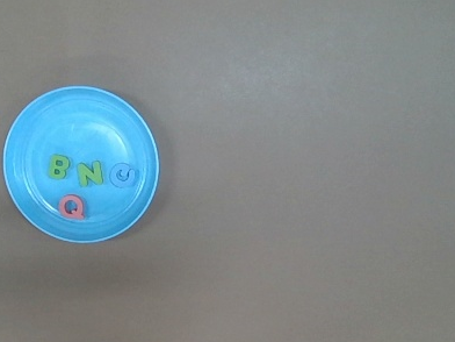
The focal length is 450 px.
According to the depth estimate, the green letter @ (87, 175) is 59 centimetres from the camera.
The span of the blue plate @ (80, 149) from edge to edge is 20 centimetres.
